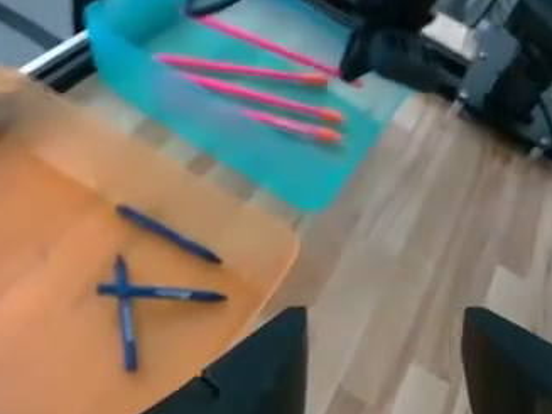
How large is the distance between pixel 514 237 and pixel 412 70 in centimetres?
22.5

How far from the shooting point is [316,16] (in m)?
0.67

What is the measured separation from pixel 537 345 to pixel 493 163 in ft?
1.83

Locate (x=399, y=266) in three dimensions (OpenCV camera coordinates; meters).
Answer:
(0.109, 0.052, 0.470)

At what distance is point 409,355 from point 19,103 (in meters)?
0.35

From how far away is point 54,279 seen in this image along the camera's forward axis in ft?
1.29

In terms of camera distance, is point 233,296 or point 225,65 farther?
point 225,65

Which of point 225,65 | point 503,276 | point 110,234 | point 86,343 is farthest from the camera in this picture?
point 225,65

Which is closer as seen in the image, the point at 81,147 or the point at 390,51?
the point at 390,51

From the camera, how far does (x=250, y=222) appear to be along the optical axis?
0.40m

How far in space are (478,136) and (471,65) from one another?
100 millimetres

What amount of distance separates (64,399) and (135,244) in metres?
0.12

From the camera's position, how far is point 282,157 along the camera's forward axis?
0.47 meters

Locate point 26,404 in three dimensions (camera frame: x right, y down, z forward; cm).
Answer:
(-14.8, 11.8, 33.8)

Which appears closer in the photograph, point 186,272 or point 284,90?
point 186,272

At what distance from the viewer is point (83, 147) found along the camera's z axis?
0.43 m

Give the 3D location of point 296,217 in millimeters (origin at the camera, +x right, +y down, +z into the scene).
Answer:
(19, 9, 479)

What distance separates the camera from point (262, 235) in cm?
39.6

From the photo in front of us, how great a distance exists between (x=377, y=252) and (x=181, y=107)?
20.9 centimetres

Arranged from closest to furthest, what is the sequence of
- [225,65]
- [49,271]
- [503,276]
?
1. [49,271]
2. [503,276]
3. [225,65]

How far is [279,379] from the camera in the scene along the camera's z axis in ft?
0.24

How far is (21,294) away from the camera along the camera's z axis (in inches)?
14.98

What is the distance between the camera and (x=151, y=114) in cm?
50.9
